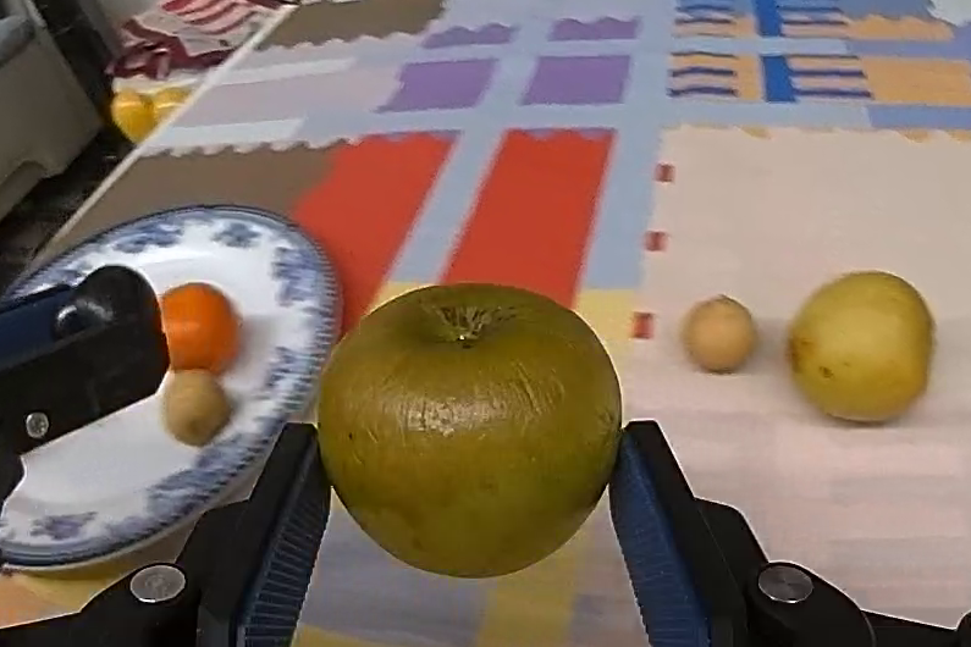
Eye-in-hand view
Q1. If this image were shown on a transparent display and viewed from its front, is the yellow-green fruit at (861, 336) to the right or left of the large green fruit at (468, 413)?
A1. right

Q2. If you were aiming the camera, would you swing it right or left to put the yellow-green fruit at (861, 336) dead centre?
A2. right

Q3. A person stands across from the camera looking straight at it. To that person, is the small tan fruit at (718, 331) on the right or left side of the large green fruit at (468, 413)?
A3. left

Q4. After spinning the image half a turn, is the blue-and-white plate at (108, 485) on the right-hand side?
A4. yes

